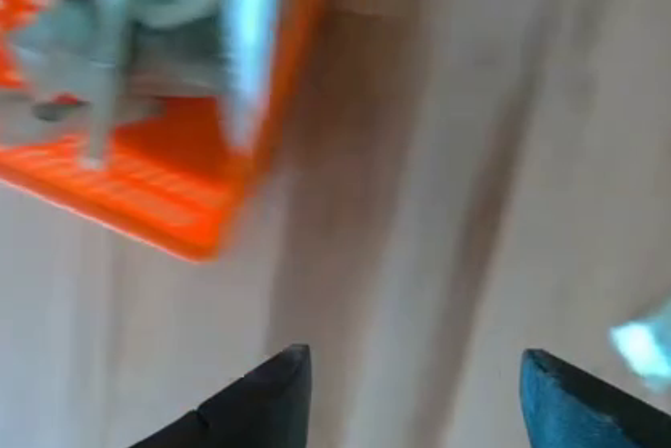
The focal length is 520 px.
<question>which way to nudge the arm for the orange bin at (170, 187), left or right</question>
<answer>Left</answer>
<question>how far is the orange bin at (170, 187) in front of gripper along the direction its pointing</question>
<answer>10.0 centimetres</answer>
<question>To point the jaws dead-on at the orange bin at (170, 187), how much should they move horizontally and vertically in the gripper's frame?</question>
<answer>Left by 8.8 centimetres and up by 2.4 centimetres</answer>
